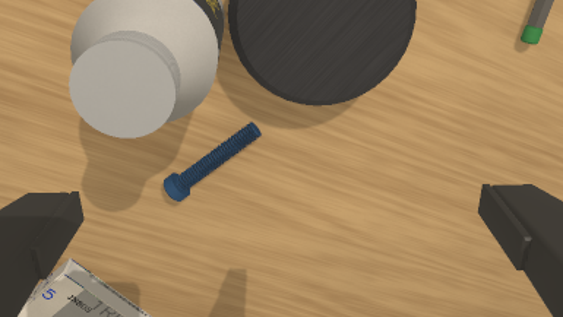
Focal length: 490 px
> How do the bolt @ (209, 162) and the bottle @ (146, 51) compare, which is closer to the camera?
The bottle is closer.
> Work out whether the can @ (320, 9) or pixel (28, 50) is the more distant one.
It's pixel (28, 50).
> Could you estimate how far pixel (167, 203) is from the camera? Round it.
It's 0.29 m away.
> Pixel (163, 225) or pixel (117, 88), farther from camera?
Pixel (163, 225) is the farther one.
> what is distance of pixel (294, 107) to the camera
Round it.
Maybe 0.27 m.
